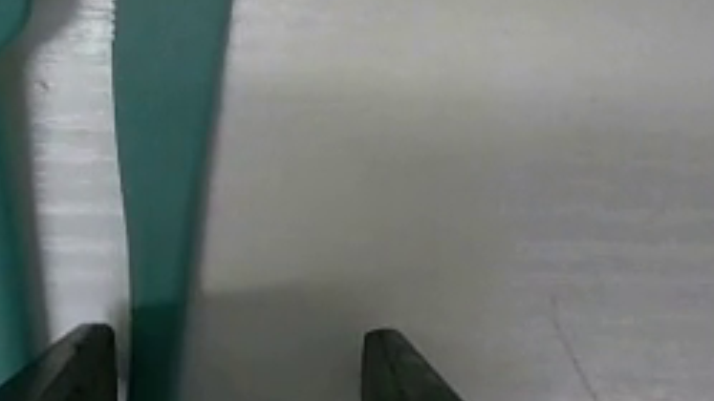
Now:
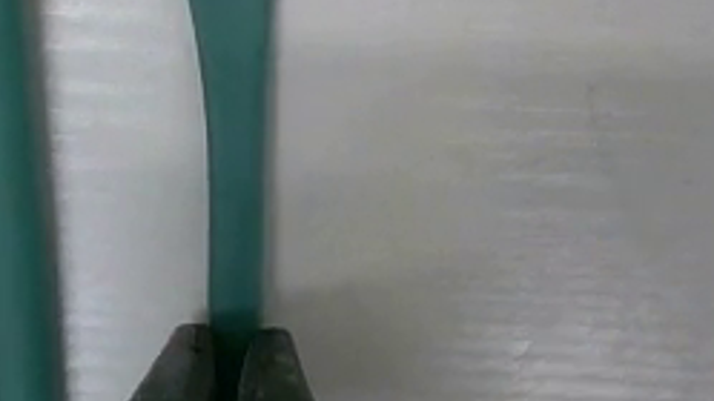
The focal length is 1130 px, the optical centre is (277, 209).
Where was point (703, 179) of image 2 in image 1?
[666, 378]
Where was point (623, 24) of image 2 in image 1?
[577, 239]
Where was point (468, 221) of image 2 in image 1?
out of view
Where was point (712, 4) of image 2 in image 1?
[660, 218]
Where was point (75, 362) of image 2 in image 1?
out of view
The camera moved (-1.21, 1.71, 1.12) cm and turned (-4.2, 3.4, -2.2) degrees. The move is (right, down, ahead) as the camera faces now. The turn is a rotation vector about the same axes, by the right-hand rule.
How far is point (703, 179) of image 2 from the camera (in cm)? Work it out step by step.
Same point in image 1: (666, 378)
Lens distortion: small
Without the rotation = (666, 378) rotated by (4.2, -3.4, 2.2) degrees = (584, 305)
Shift in y = 305 - 179 = 126 px
Pixels from centre = 305 - 209 = 96 px
Depth = (focal length * move down - pixels from centre * move ahead) / shift = (1130 * 1.71 - 96 * 1.12) / 126 = (1932.3 - 107.52) / 126 = 1824.78 / 126 = 14.5 cm
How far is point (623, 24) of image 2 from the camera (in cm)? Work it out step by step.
Same point in image 1: (577, 239)
Lens distortion: small
Without the rotation = (577, 239) rotated by (4.2, -3.4, 2.2) degrees = (507, 166)
Shift in y = 166 - 24 = 142 px
Pixels from centre = 166 - 209 = -43 px
Depth = (focal length * move down - pixels from centre * move ahead) / shift = (1130 * 1.71 - (-43) * 1.12) / 142 = (1932.3 - (-48.16)) / 142 = 1980.46 / 142 = 13.9 cm
